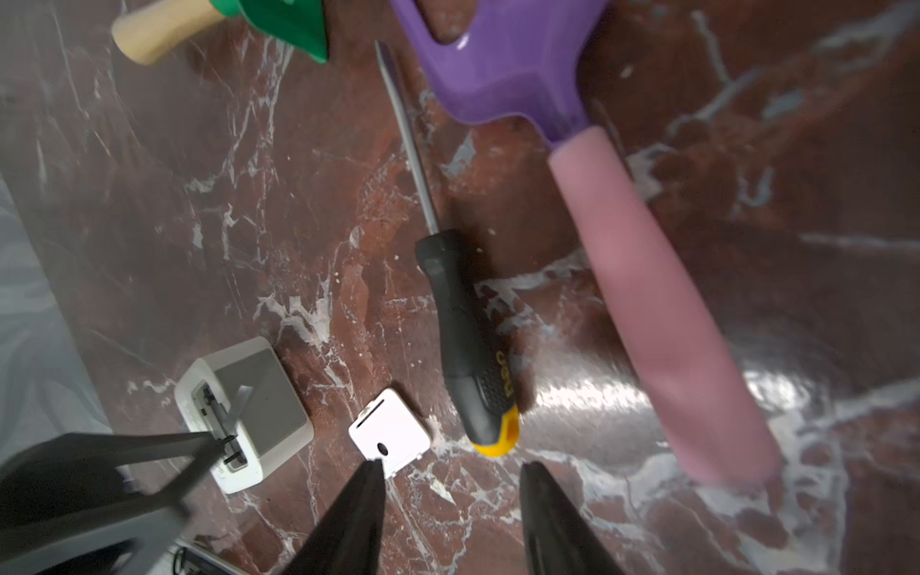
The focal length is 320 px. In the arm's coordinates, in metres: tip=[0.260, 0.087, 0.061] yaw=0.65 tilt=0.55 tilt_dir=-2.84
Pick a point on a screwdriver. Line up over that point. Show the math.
Screwdriver: at (474, 360)
Going straight down, the gripper lands at: (496, 408)
Offset right in the image ≈ -0.010 m
Offset up in the image ≈ 0.016 m
Image right, in the arm's axes = (cos(yaw), sin(yaw)) = (cos(0.65), sin(0.65)) = (0.796, 0.605)
Image up, in the arm's axes = (-sin(yaw), cos(yaw)) = (-0.605, 0.796)
Move = offset right * image right + offset up * image up = -0.010 * (0.796, 0.605) + 0.016 * (-0.605, 0.796) = (-0.018, 0.007) m
Goal = tip + move = (0.260, 0.087) + (-0.018, 0.007) = (0.242, 0.094) m
Length of the move = sqrt((-0.018)^2 + 0.007^2) = 0.019 m
Lined up before moving (within 0.02 m)? 0.019 < 0.02, so yes
